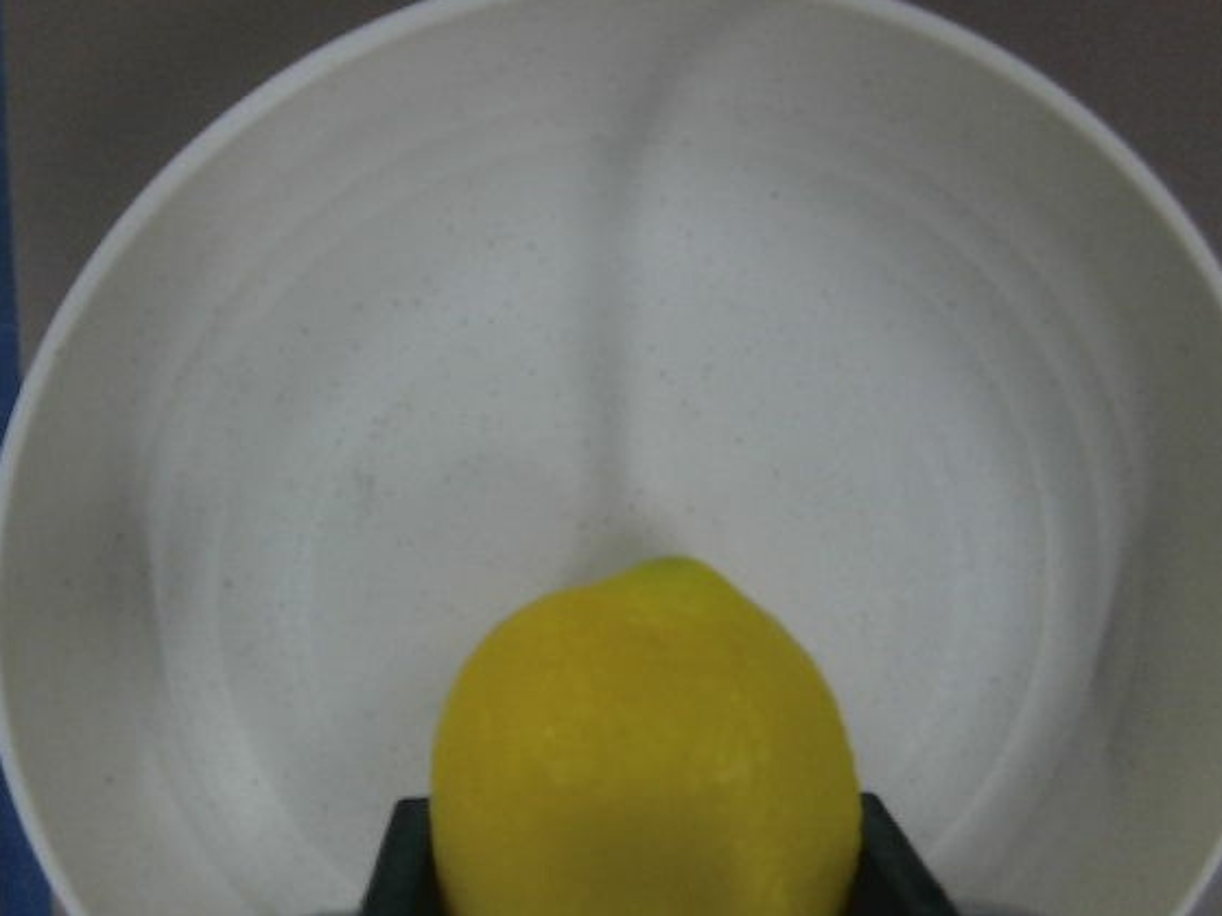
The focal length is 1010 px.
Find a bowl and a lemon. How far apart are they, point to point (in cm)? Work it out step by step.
Bowl: pixel (595, 267), depth ≈ 16.3 cm
Lemon: pixel (645, 803), depth ≈ 12.8 cm
Offset across the image ≈ 7.5 cm
Depth offset = 16.3 - 12.8 = 3.5 cm
Straight-line distance = √(offset across the image² + depth offset²) = √(7.5² + 3.5²) = 8.3 cm
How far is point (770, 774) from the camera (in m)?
0.13
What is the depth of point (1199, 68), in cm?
16.5
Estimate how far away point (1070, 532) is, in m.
0.17
